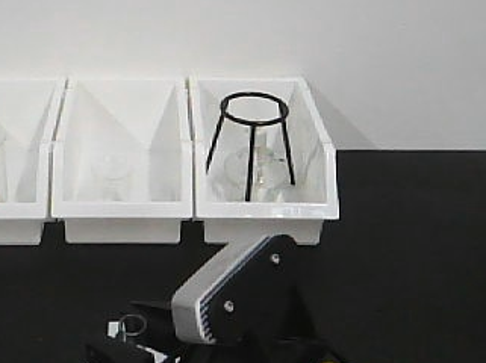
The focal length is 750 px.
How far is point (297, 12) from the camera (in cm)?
95.0
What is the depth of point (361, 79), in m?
0.992
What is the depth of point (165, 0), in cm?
95.0
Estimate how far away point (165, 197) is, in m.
0.937
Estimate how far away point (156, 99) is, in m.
0.993
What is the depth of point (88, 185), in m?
0.943
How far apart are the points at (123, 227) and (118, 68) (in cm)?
24.1
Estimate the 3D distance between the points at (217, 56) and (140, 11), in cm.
11.8
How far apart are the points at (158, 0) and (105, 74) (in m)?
0.123
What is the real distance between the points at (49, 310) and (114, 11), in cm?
38.5
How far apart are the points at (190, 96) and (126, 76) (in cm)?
9.2
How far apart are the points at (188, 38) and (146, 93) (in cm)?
9.2
